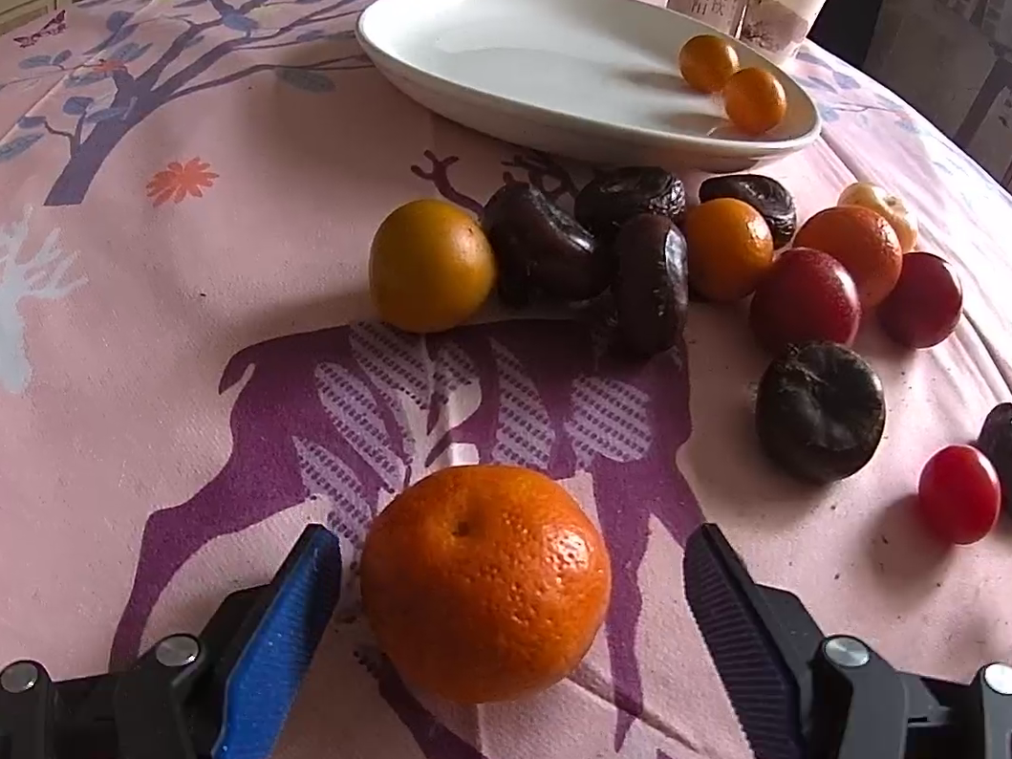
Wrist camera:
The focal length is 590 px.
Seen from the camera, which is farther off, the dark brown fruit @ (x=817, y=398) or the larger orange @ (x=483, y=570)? The dark brown fruit
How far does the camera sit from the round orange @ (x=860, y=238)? 181 mm
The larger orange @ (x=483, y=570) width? 44 mm
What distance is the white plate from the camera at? 308 mm
